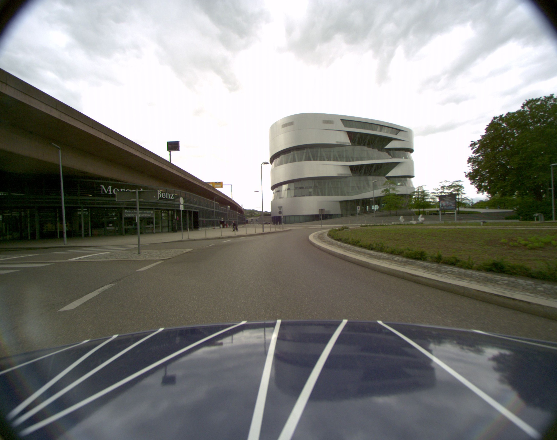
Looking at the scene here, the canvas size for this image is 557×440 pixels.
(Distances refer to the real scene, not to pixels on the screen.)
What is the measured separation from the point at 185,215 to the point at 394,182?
65.6 meters

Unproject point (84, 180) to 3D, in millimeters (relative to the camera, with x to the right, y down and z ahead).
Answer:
(-23538, -5092, 23665)

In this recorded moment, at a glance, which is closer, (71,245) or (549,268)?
(549,268)

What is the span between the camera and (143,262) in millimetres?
8705

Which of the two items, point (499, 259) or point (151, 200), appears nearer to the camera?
point (499, 259)

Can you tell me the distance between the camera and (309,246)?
10833 mm

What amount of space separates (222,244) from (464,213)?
240 ft

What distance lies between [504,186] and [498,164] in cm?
589

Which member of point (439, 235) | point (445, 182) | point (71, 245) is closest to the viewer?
point (439, 235)

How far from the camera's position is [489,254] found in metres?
6.12

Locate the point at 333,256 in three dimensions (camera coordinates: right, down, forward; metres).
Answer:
(2.04, 1.31, 7.42)

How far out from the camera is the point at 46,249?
15.5 meters

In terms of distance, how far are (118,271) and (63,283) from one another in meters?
1.43

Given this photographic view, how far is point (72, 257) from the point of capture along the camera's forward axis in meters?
10.4

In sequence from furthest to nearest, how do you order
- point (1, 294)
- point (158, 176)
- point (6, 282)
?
point (158, 176) > point (6, 282) > point (1, 294)

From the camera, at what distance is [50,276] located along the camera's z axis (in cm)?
674

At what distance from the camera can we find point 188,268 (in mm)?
7253

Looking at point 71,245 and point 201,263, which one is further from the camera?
point 71,245

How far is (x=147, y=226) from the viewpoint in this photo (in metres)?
31.9

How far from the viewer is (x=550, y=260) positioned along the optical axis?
507 cm

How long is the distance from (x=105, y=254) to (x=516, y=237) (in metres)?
19.9

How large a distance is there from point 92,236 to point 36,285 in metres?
28.2

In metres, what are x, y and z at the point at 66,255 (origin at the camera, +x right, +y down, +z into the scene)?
(-11.92, 1.88, 10.94)
